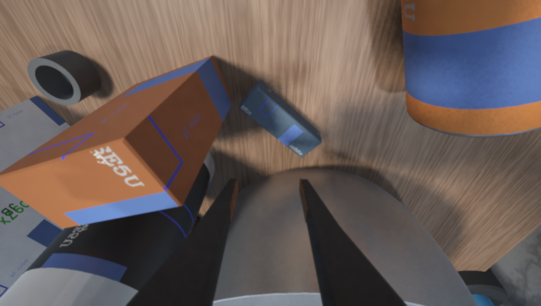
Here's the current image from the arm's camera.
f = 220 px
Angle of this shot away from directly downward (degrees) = 37
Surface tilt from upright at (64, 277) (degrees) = 0
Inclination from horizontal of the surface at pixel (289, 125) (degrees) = 0
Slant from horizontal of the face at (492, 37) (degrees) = 28
